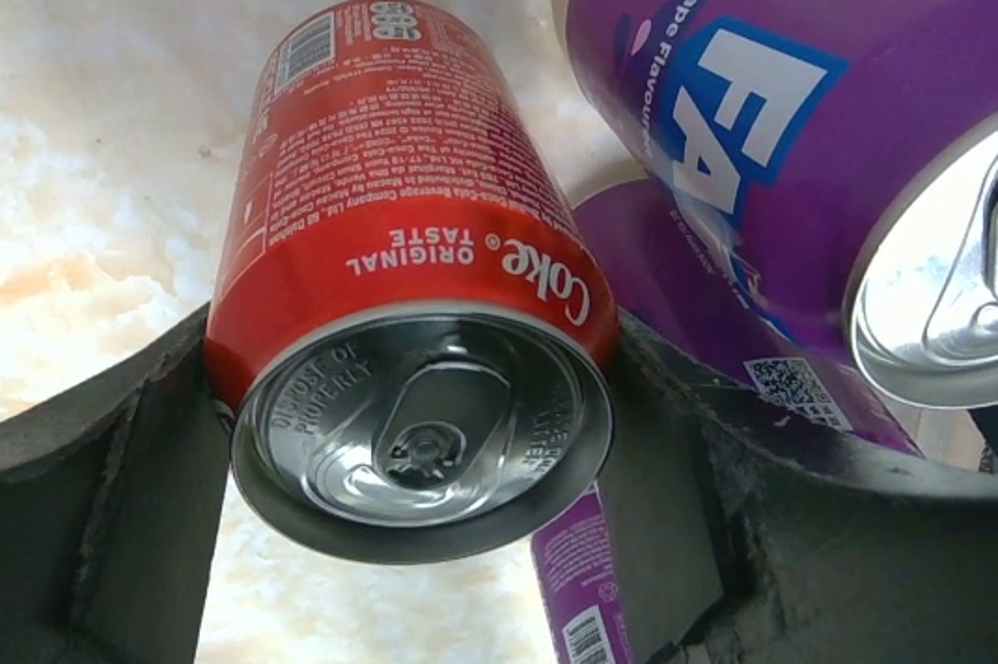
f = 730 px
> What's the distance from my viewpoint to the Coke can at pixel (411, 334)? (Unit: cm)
9.2 centimetres, roughly.
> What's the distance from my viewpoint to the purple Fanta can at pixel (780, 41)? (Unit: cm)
10.5 centimetres, roughly.
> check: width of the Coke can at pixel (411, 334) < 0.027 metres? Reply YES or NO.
NO
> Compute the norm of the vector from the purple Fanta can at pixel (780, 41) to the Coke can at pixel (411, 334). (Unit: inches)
Just about 2.7 inches.
